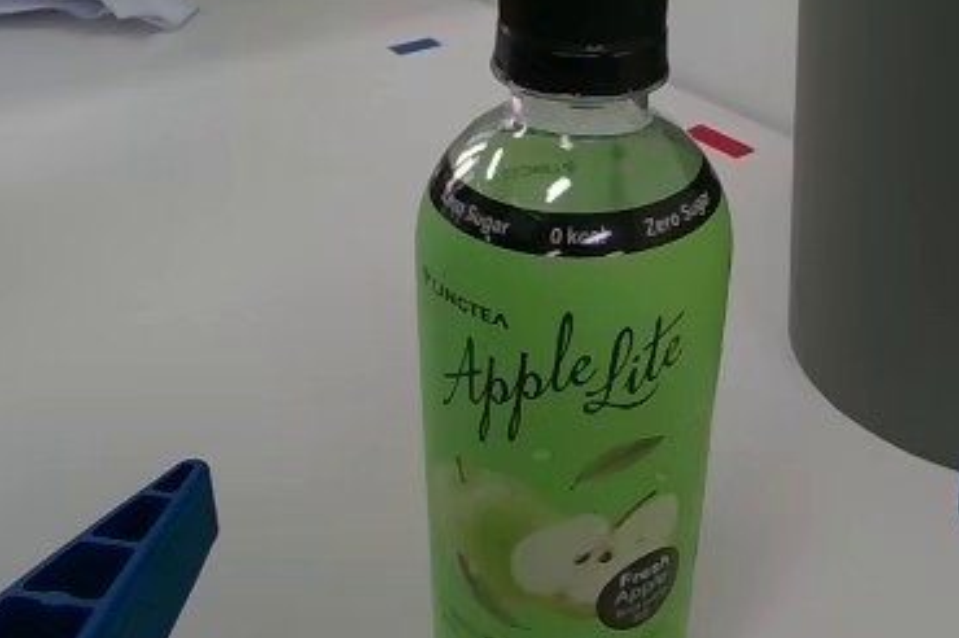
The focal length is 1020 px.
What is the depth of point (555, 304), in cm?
17.8
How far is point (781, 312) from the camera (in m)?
0.45
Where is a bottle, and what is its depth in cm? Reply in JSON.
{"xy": [574, 276], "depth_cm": 17.6}
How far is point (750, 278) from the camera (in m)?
0.47
